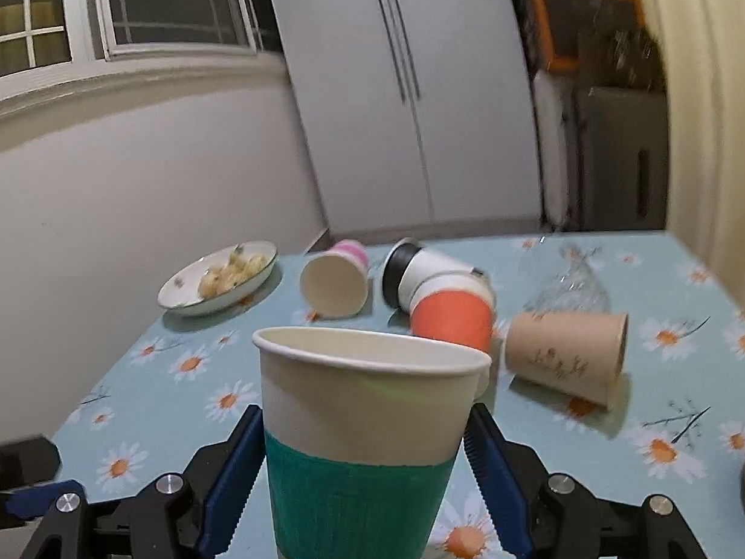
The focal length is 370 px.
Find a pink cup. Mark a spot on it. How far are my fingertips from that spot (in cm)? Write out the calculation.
Where the fingertips would meet: at (365, 422), depth ≈ 12.9 cm
Pink cup: at (335, 277), depth ≈ 39.9 cm
Forward = object depth - fingertip depth = 39.9 - 12.9 = 27.0 cm
Right of the fingertips ≈ -3.0 cm
Down from the fingertips ≈ -8.3 cm
Distance = √(forward² + right² + down²) = √(27.0² + (-3.0)² + (-8.3)²) = 28.4 cm
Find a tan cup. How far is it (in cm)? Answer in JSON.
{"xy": [573, 353], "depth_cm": 22.0}
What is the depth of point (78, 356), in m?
0.596
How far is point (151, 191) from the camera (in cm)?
79.1
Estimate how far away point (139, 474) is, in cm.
27.1
